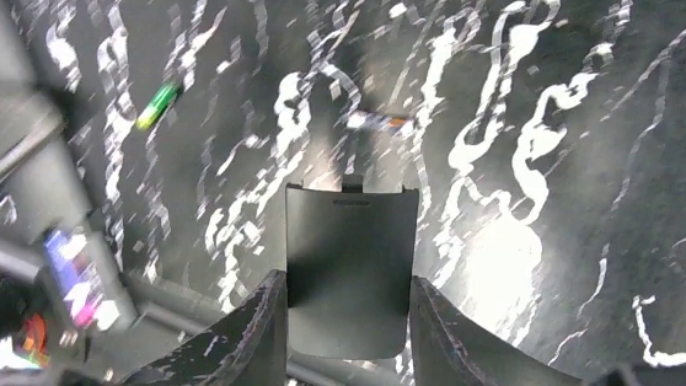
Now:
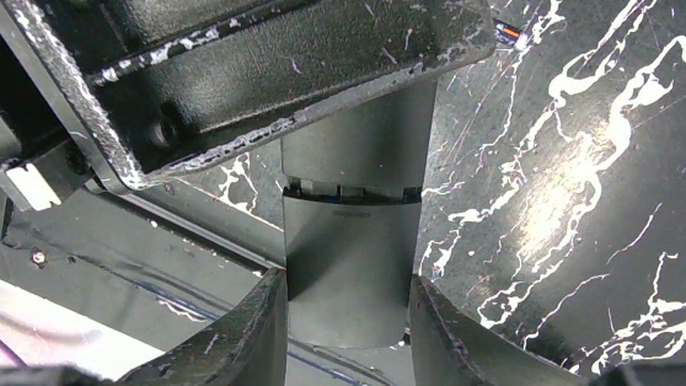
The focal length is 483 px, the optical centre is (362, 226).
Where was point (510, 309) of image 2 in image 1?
hidden
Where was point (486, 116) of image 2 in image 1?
hidden
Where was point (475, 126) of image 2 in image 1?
hidden
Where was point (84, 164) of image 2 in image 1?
moved
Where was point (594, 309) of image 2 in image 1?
[587, 372]
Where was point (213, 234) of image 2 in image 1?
hidden
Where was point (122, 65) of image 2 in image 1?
out of view
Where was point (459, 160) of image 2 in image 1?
hidden
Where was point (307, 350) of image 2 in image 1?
out of view
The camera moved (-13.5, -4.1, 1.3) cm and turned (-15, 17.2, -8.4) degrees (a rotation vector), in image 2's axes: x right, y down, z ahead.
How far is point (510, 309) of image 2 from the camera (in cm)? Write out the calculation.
In image 1: hidden, so can't triangulate
Depth by eye ~ 36.5 cm
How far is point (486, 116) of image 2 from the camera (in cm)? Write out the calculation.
In image 1: hidden, so can't triangulate
Depth by eye ~ 30.0 cm
